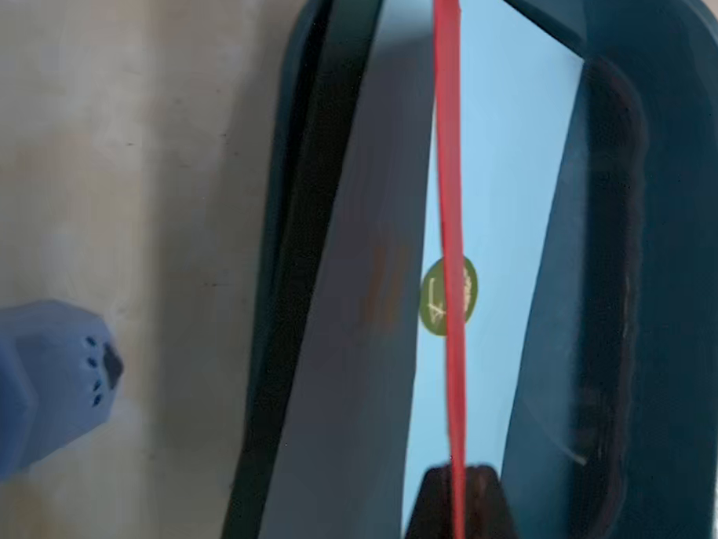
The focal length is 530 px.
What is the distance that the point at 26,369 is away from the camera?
23.0 cm

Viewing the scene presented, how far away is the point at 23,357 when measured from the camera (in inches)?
9.09

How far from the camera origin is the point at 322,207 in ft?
0.553

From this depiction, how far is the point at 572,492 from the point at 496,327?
9.0cm

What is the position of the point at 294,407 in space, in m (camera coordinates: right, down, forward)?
(-0.017, 0.038, 0.174)

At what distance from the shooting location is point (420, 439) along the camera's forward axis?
19.3 cm

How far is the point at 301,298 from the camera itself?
170 millimetres

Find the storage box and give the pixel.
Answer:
(717, 208)

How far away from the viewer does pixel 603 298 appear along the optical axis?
0.766ft

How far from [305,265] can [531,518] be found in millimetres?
105

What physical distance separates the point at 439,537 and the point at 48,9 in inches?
11.77

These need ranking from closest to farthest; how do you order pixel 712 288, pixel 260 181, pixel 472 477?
pixel 472 477, pixel 712 288, pixel 260 181

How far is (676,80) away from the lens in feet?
0.626

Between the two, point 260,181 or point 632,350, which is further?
point 260,181

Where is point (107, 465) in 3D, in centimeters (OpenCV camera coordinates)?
(-10.9, 8.0, 28.4)

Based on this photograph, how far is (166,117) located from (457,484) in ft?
0.783

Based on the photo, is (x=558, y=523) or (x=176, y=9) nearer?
(x=558, y=523)

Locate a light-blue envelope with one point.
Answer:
(497,144)

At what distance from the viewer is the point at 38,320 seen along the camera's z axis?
0.823ft
